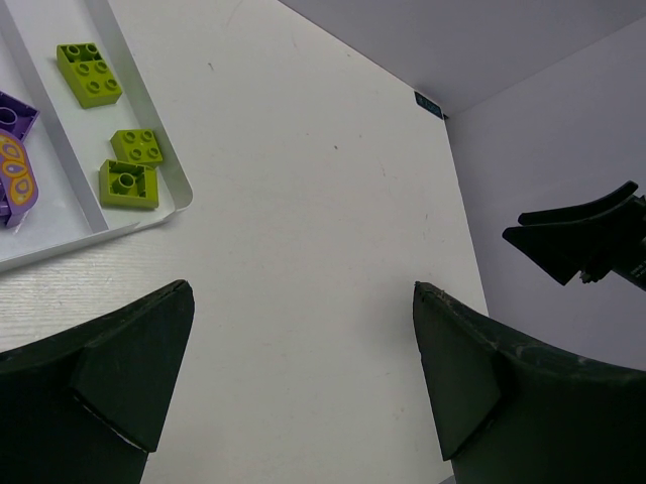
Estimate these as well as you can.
(1) In image terms, is the studs-up yellow-green brick at (88, 76) left of the end effector? Format: JSON
Solution: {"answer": true}
(2) I need to line up with the purple brick at (18, 116). How far sideways? I need it in inches. Format: JSON Count left as positive.
Solution: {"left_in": 8.6}
(3) Along the direction of approach, how far does the purple brick at (18, 116) lie ahead of the tips? I need it in inches. Format: JSON
Solution: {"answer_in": 7.0}
(4) Determine if the end effector, advanced 6 inches along its pointing direction, would still be short of the studs-up yellow-green brick at (88, 76). Format: JSON
Solution: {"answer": true}
